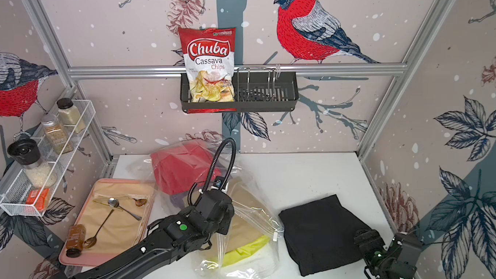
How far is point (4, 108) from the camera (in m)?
0.703
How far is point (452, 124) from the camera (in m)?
0.782
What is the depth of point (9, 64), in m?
0.723
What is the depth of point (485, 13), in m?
0.675
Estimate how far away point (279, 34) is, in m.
0.896
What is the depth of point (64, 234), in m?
0.945
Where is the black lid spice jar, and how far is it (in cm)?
(26, 152), 64.8 cm
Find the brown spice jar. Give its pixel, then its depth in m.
(60, 140), 0.770 m
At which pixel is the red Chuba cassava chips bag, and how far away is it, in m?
(209, 53), 0.834 m
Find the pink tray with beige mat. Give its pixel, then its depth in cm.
(115, 214), 102.7 cm
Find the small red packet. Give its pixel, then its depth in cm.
(37, 199), 64.1 cm
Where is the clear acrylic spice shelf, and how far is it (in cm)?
(31, 195), 68.6 cm
